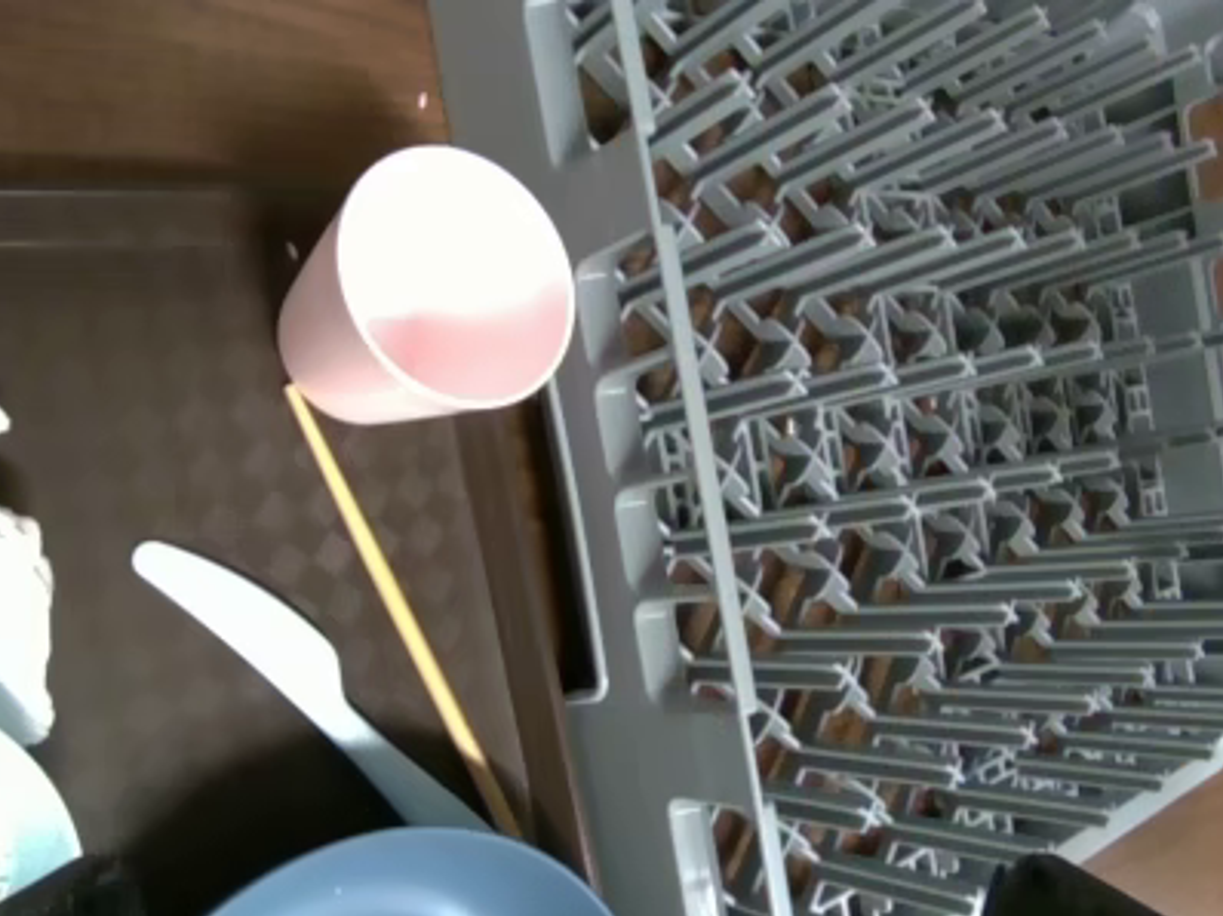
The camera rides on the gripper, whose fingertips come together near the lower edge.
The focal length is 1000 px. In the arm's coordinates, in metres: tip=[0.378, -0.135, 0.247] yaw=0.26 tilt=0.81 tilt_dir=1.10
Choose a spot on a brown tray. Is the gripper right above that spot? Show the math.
Brown tray: at (118, 287)
Where the gripper would land: (92, 744)
Gap right in the picture ≈ -0.001 m
Gap up in the picture ≈ 0.140 m
Picture right, in the arm's axes = (cos(yaw), sin(yaw)) = (cos(0.26), sin(0.26)) = (0.966, 0.257)
Picture up, in the arm's axes = (-sin(yaw), cos(yaw)) = (-0.257, 0.966)
Move = gap right × picture right + gap up × picture up = -0.001 × (0.966, 0.257) + 0.140 × (-0.257, 0.966) = (-0.037, 0.135) m
New position = tip + move = (0.378, -0.135) + (-0.037, 0.135) = (0.341, 0.000) m
Distance to move = √((-0.037)² + 0.135²) = 0.140 m
Lined up (within 0.02 m)? 0.140 ≥ 0.02, so no
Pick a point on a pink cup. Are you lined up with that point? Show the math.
Pink cup: at (425, 318)
Where the gripper would land: (92, 744)
Gap right in the picture ≈ 0.088 m
Gap up in the picture ≈ 0.139 m
Picture right, in the arm's axes = (cos(yaw), sin(yaw)) = (cos(0.26), sin(0.26)) = (0.966, 0.257)
Picture up, in the arm's axes = (-sin(yaw), cos(yaw)) = (-0.257, 0.966)
Move = gap right × picture right + gap up × picture up = 0.088 × (0.966, 0.257) + 0.139 × (-0.257, 0.966) = (0.049, 0.157) m
New position = tip + move = (0.378, -0.135) + (0.049, 0.157) = (0.427, 0.022) m
Distance to move = √(0.049² + 0.157²) = 0.164 m
Lined up (within 0.02 m)? 0.164 ≥ 0.02, so no
